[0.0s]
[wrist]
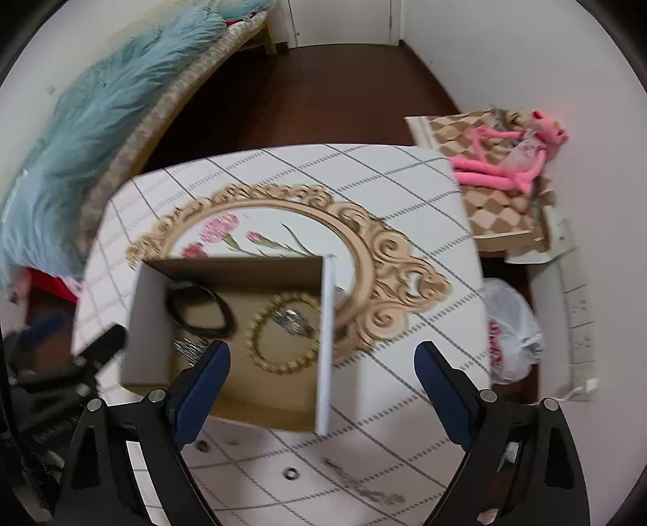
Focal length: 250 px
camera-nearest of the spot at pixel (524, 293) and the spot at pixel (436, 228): the spot at pixel (436, 228)
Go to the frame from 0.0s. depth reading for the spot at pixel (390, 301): 22.8 cm
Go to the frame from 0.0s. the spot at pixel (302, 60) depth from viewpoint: 132.4 cm
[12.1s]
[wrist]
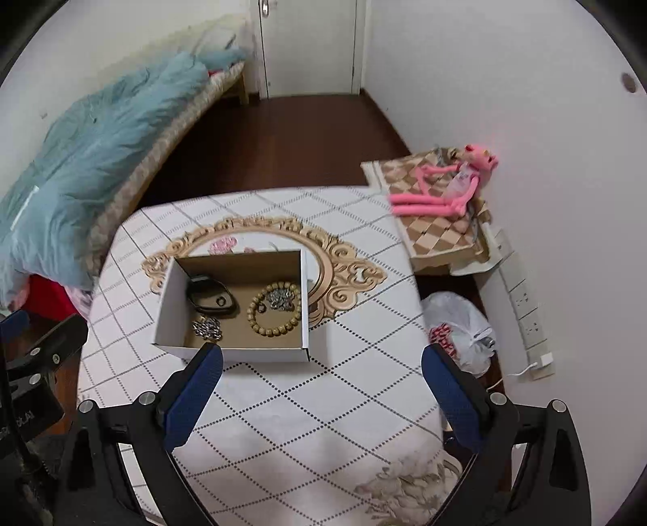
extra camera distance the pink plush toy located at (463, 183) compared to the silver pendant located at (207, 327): 33.2 cm
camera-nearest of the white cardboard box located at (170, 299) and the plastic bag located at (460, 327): the white cardboard box
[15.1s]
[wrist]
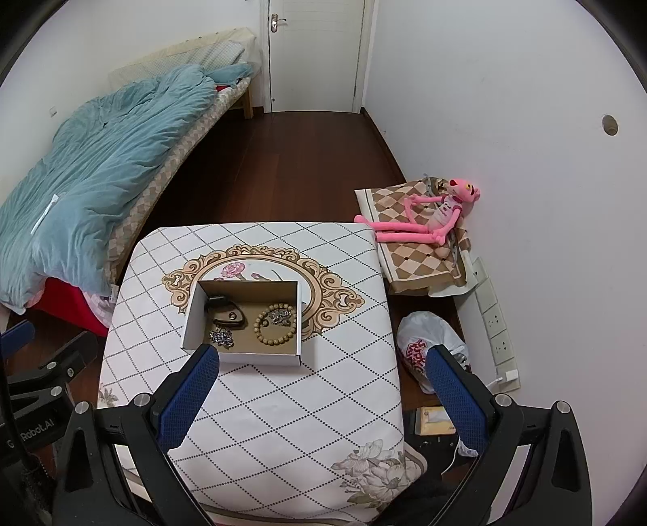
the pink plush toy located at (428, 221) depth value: 85.0 cm
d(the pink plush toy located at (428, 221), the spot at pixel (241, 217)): 88.4 cm
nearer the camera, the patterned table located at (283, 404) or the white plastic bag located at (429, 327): the patterned table
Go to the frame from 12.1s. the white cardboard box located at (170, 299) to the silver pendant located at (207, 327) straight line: 6.5 cm
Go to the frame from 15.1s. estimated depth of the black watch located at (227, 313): 42.8 cm
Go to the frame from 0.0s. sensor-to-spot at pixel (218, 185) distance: 30.4 cm
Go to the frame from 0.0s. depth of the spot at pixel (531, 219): 47.9 cm
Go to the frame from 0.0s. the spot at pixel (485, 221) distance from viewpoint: 49.6 cm
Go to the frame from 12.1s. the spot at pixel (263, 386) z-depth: 27.9 cm
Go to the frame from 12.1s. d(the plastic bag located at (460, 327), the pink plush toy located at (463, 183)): 43.2 cm
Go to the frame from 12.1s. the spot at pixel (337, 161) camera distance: 126.8 cm
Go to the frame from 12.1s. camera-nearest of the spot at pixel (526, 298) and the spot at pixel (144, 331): the spot at pixel (144, 331)
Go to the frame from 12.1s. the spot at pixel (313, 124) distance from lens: 153.0 cm
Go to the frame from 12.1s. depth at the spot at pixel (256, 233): 40.4 cm
